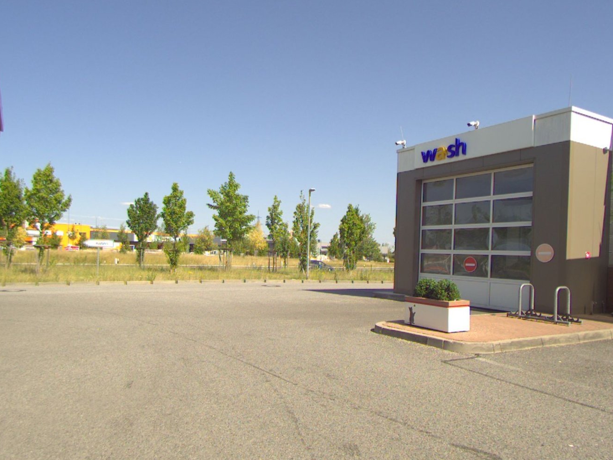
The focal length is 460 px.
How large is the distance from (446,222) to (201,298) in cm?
721

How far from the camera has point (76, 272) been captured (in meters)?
21.5

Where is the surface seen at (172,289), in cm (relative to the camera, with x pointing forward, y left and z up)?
(1497, 451, -191)

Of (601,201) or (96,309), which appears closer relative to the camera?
(96,309)

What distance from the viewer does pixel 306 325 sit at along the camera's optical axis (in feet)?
27.7

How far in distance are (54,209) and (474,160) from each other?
62.4ft

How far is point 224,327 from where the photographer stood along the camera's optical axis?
7985 mm

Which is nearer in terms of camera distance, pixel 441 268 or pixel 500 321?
pixel 500 321

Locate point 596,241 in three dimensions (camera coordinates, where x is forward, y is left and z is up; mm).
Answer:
(11432, -6708, -286)

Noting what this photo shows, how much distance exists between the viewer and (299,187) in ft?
103

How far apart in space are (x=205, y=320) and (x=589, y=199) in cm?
908

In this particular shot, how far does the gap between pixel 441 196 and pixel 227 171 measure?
17900mm

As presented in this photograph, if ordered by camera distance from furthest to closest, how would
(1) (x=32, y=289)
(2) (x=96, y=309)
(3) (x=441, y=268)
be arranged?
(3) (x=441, y=268), (1) (x=32, y=289), (2) (x=96, y=309)

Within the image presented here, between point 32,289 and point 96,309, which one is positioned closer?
point 96,309

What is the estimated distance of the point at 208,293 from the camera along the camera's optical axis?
13.9 m

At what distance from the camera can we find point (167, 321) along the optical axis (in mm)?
8421

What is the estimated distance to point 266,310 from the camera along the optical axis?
10.4m

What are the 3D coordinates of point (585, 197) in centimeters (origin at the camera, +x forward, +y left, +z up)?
(1117, -630, 69)

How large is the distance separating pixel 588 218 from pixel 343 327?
6.65 meters

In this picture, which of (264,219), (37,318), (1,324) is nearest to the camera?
(1,324)

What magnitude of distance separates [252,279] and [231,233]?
9.69 m

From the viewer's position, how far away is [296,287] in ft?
56.3

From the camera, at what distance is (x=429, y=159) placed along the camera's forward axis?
13707mm
